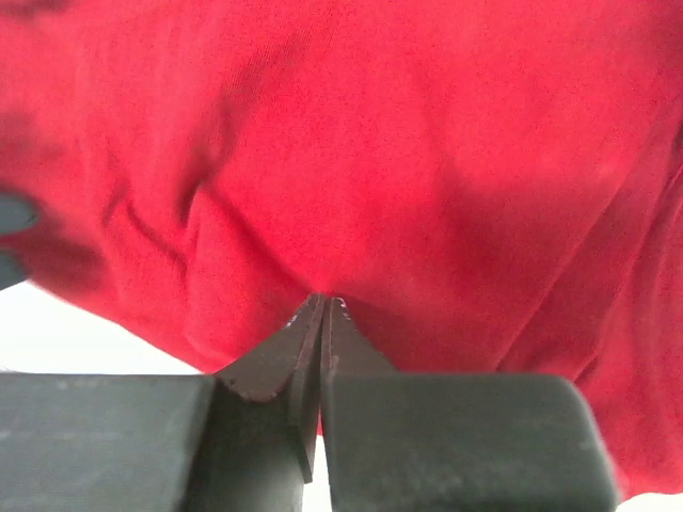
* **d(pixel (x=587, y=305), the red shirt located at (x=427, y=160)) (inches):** 2.6
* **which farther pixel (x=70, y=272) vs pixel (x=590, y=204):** pixel (x=70, y=272)
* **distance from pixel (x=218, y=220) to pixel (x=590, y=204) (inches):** 4.8
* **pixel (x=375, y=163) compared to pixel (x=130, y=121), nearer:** pixel (x=375, y=163)
